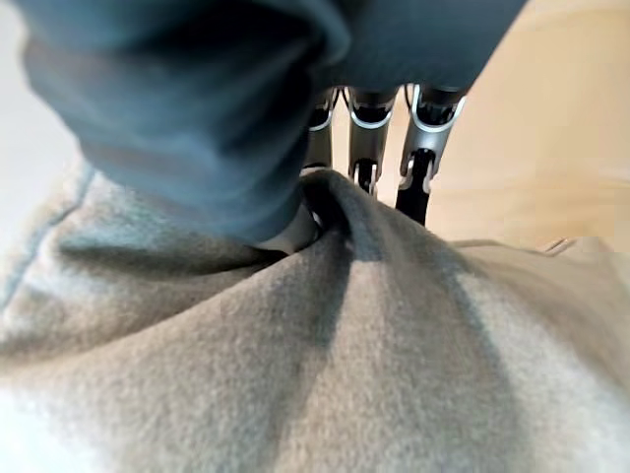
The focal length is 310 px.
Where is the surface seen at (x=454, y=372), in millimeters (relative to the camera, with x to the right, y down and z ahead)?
(39, 31, 79)

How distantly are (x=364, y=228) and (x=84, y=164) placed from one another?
0.246 ft

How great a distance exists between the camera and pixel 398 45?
63 mm

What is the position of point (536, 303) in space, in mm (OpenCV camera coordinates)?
(70, 16, 93)

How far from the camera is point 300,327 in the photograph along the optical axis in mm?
77

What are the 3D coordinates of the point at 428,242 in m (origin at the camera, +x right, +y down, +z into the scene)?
(0.039, -0.002, 0.096)

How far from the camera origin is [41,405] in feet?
0.20

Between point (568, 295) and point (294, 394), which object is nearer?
point (294, 394)

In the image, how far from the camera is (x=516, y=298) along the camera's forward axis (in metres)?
0.09

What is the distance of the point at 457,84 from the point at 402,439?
85mm

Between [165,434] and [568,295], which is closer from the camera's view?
[165,434]

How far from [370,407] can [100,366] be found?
0.06 m

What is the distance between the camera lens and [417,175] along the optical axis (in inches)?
5.33

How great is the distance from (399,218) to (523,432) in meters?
0.07

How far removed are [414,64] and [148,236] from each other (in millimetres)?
74

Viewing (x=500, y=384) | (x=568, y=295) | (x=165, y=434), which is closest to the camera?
(x=165, y=434)

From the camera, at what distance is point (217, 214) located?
0.220ft

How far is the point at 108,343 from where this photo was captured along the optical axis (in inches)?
2.86

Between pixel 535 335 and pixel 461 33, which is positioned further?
pixel 535 335

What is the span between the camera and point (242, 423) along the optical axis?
6.4 centimetres

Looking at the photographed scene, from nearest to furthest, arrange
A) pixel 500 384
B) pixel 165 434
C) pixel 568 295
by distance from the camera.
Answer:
pixel 165 434
pixel 500 384
pixel 568 295

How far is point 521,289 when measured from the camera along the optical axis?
94 millimetres

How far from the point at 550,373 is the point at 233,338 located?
0.281ft
